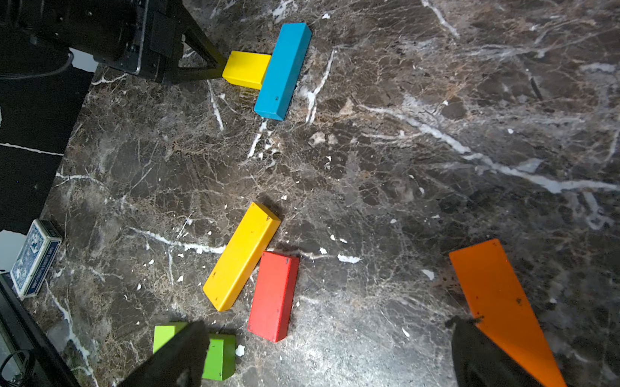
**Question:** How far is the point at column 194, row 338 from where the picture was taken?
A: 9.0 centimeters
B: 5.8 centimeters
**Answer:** A

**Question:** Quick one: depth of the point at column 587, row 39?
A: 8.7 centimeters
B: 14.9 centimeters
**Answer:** B

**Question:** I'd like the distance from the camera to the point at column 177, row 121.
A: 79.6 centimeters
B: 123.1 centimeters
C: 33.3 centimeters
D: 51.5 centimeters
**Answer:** C

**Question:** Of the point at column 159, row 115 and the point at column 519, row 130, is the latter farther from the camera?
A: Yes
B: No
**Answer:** B

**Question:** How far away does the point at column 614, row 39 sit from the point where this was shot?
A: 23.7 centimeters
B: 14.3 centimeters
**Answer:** B

